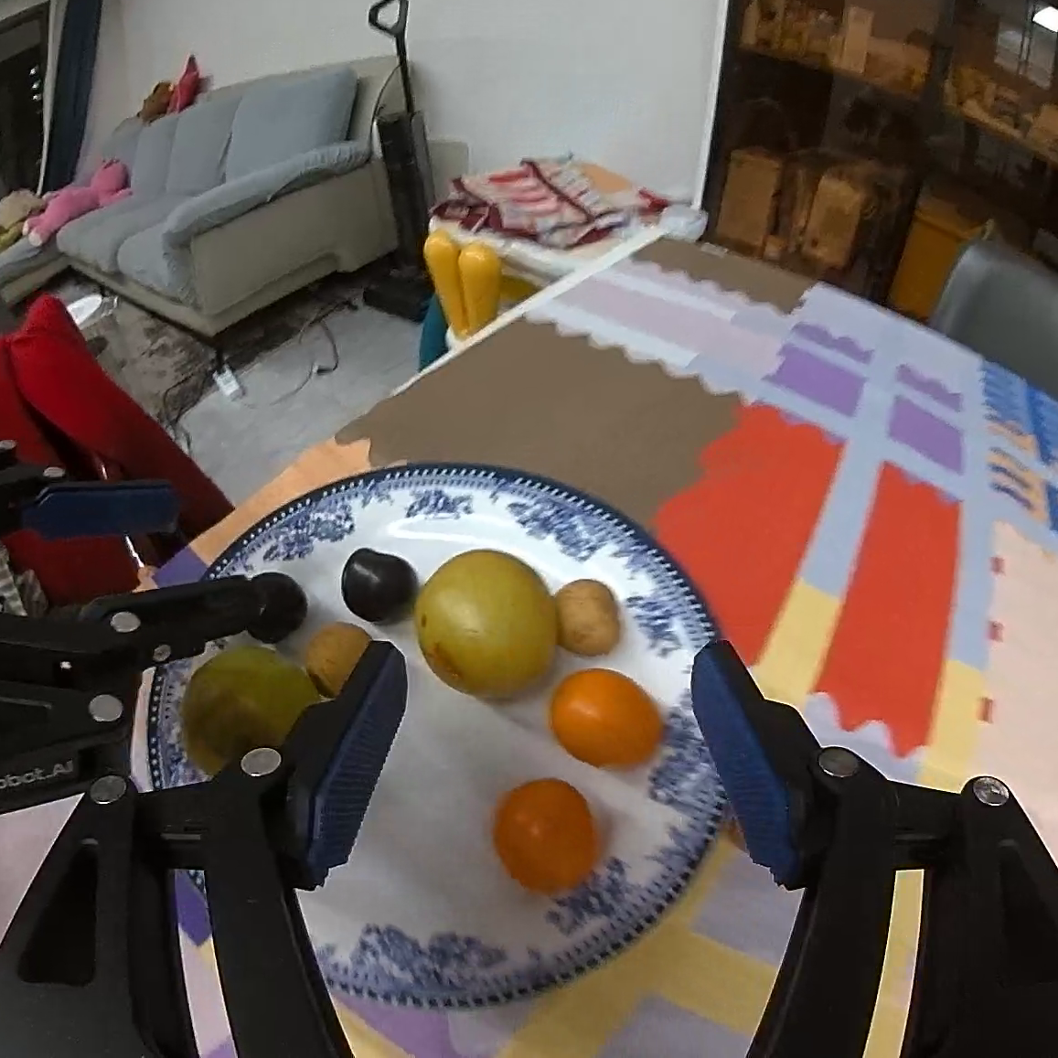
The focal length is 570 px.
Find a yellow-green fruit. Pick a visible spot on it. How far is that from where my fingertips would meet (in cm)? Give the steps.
Where the fingertips would meet: pixel (554, 655), depth ~ 12.9 cm
Yellow-green fruit: pixel (482, 614), depth ~ 16.3 cm
Forward = object depth - fingertip depth = 16.3 - 12.9 = 3.4 cm
Right of the fingertips ~ -2.1 cm
Down from the fingertips ~ -0.3 cm
Total distance = sqrt(forward**2 + right**2 + down**2) = sqrt(3.4**2 + (-2.1)**2 + (-0.3)**2) = 4.0 cm
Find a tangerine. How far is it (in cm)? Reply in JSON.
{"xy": [548, 845], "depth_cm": 13.4}
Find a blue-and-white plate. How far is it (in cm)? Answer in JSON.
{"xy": [421, 919], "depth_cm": 13.0}
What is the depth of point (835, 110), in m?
0.837
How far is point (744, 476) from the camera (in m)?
0.279
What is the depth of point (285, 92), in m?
1.545
